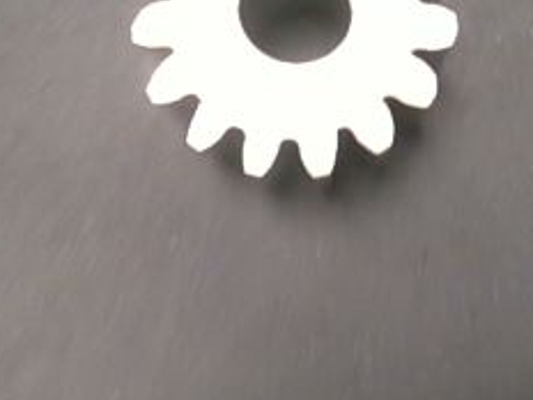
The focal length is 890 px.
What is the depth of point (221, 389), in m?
0.134
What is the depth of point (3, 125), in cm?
13.6
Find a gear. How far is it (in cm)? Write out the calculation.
Position in the image: (249, 90)
Endpoints: (138, 13), (453, 13)
Apparent size = 453 - 138 = 315 px
Real size ≈ 4.0 cm
Depth = focal length · real size / apparent size = 890 · 4.0 / 315 = 11.3 cm
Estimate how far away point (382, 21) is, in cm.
11.2
